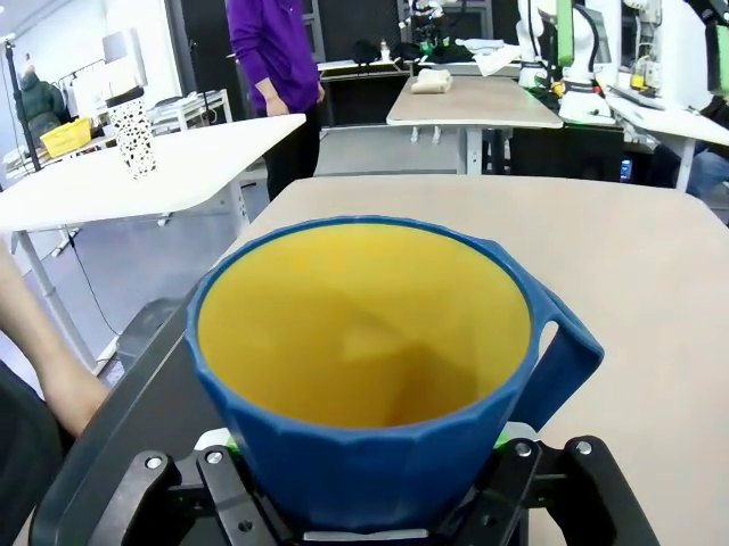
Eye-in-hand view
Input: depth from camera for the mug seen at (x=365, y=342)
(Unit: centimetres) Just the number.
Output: 13.6
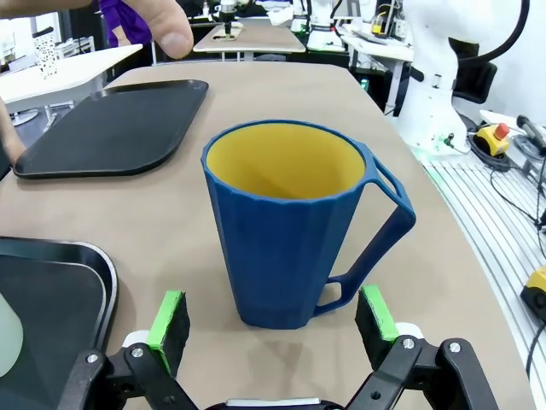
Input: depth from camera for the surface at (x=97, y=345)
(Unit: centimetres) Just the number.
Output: 15.9
